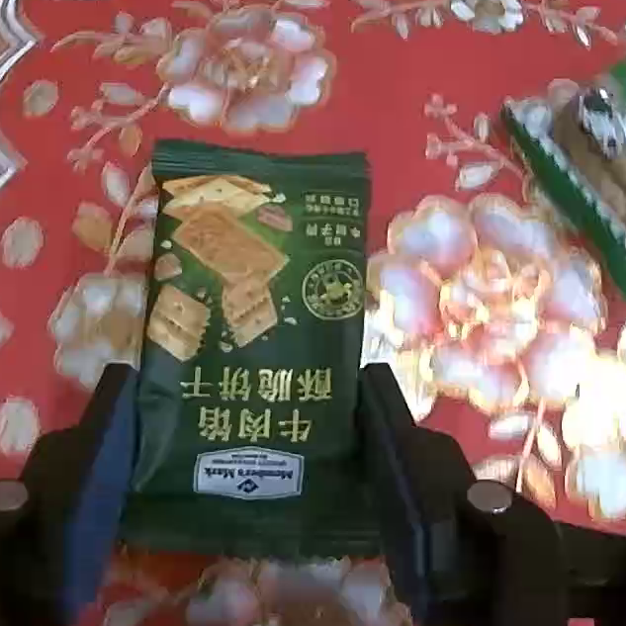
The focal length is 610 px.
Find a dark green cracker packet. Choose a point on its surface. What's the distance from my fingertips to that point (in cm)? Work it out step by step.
Where the fingertips would meet: pixel (243, 381), depth ~ 13.1 cm
Dark green cracker packet: pixel (250, 464), depth ~ 10.9 cm
Forward = object depth - fingertip depth = 10.9 - 13.1 = -2.2 cm
Right of the fingertips ~ 0.1 cm
Down from the fingertips ~ 1.1 cm
Distance = sqrt(forward**2 + right**2 + down**2) = sqrt((-2.2)**2 + 0.1**2 + 1.1**2) = 2.5 cm
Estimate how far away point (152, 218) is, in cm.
14.7
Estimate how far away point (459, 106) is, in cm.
16.4
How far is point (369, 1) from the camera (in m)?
0.181
